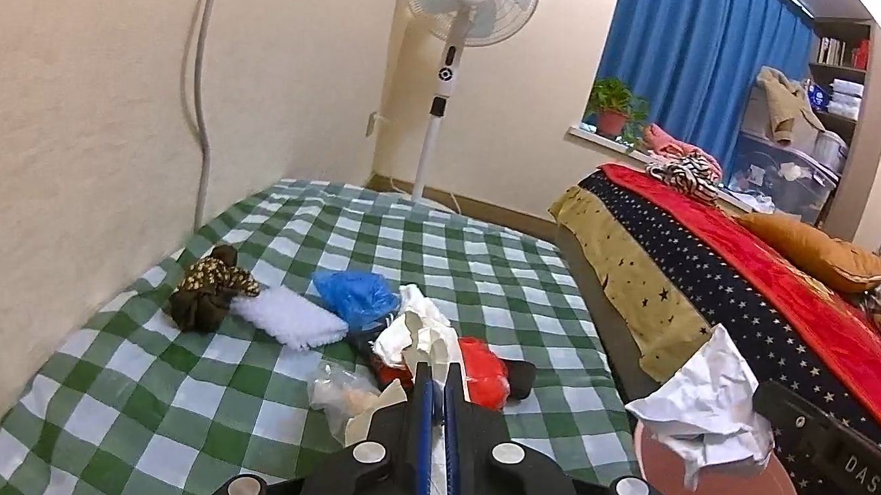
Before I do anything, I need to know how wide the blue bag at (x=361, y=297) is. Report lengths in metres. About 0.055 m across.
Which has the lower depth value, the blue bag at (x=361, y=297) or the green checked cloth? I'd say the green checked cloth.
